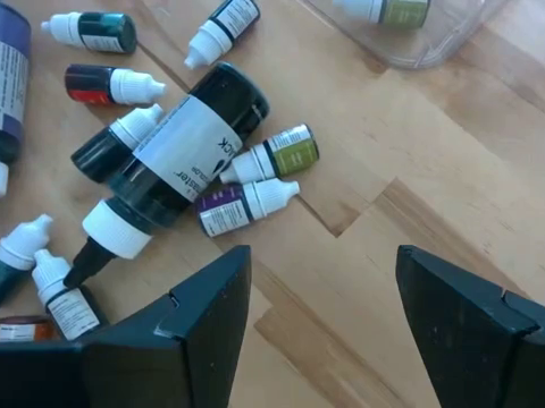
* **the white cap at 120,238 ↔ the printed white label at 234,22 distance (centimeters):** 12.1
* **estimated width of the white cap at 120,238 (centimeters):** 1.4
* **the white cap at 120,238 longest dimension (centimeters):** 2.6
